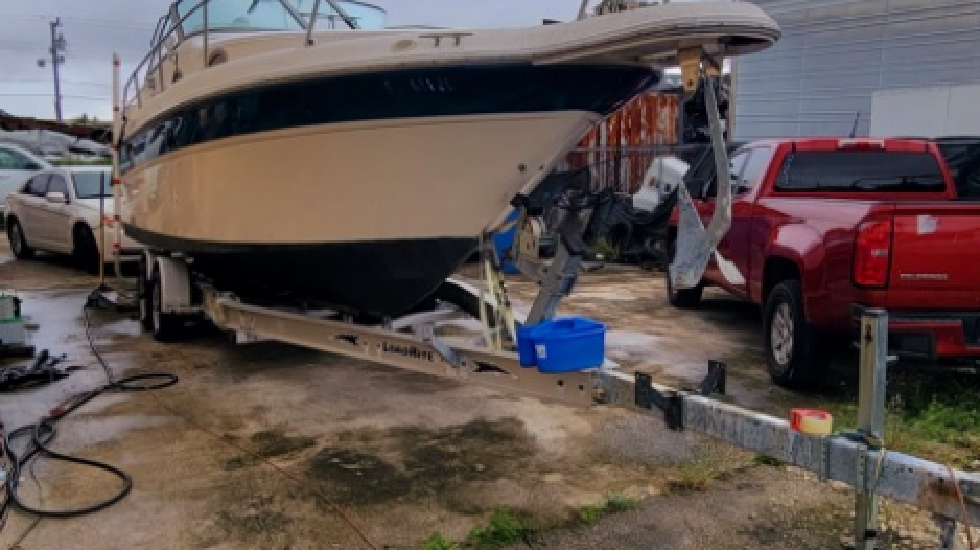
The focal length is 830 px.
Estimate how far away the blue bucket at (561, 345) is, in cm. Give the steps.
Edge pixels: (517, 348), (605, 342)
True size ≈ 37.3 cm
Size in pixels = √((605 − 517)² + (348 − 342)²) = 88 px
Distance = focal length × true size / size in pixels = 830 × 37.3 / 88 = 351.8 cm
